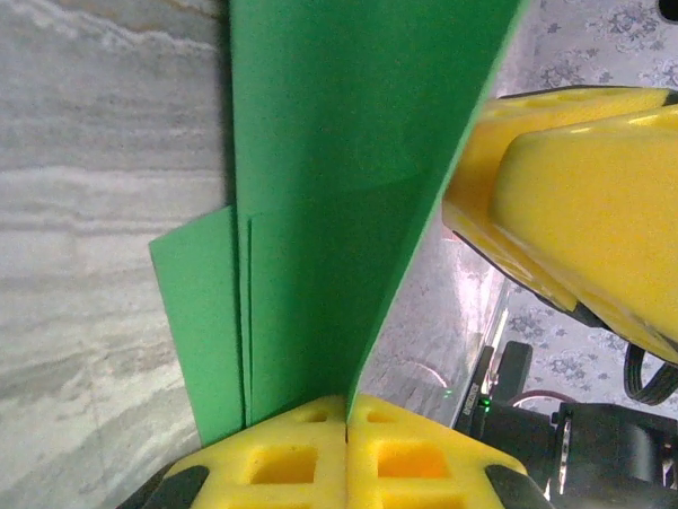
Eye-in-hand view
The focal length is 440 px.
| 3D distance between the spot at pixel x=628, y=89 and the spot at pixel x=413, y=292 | 0.097 metres |
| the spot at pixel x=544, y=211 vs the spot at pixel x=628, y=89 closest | the spot at pixel x=544, y=211 |
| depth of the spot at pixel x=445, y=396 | 0.279 metres |
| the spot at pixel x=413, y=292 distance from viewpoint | 0.175 metres |
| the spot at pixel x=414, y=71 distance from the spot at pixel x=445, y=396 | 0.252 metres |
